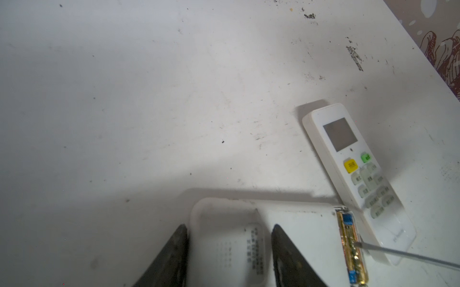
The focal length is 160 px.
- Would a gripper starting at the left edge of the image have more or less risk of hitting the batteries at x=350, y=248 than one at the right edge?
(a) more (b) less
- b
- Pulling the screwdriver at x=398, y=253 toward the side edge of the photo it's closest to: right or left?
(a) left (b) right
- b
